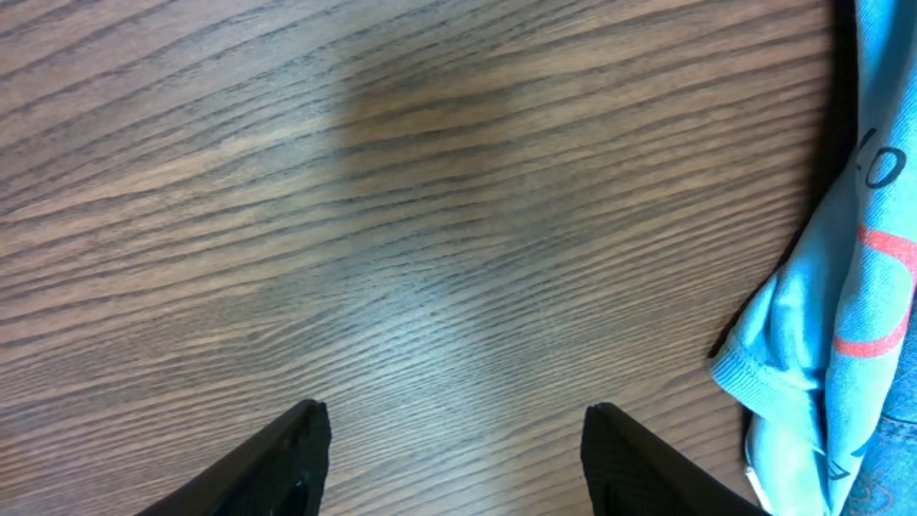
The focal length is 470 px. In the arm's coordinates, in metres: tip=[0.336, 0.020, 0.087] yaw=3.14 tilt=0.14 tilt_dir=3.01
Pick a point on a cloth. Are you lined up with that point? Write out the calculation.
Cloth: at (807, 359)
Going straight down, the gripper lands at: (421, 241)
Offset right in the image ≈ 0.163 m
Offset up in the image ≈ -0.053 m
Image right, in the arm's axes = (cos(yaw), sin(yaw)) = (cos(3.14), sin(3.14)) = (-1.000, 0.002)
Image up, in the arm's axes = (-sin(yaw), cos(yaw)) = (-0.002, -1.000)
Move = offset right * image right + offset up * image up = 0.163 * (-1.000, 0.002) + (-0.053) * (-0.002, -1.000) = (-0.163, 0.053) m
Target = tip + move = (0.336, 0.020) + (-0.163, 0.053) = (0.173, 0.073) m
Length of the move = sqrt((-0.163)^2 + 0.053^2) = 0.171 m
Lined up (within 0.02 m)? 0.171 >= 0.02, so no
